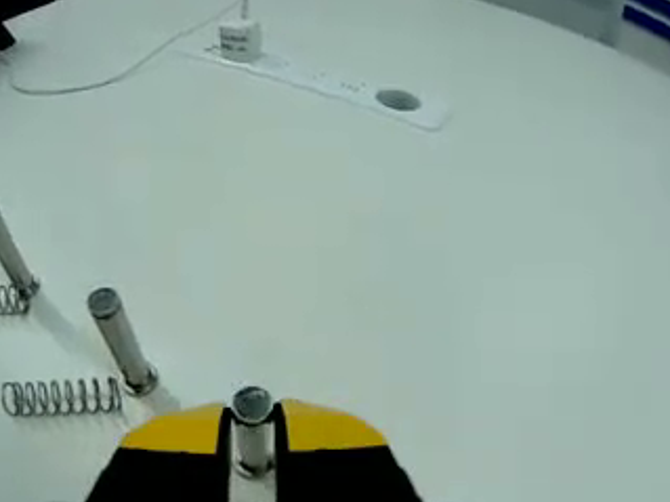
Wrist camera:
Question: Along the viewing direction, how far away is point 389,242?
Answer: roughly 25.1 centimetres

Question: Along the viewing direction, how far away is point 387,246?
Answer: roughly 24.8 centimetres

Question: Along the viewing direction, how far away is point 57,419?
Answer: roughly 15.0 centimetres

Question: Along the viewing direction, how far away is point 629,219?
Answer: roughly 29.4 centimetres

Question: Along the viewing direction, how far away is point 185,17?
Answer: roughly 52.0 centimetres

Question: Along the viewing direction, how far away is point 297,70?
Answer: roughly 40.4 centimetres

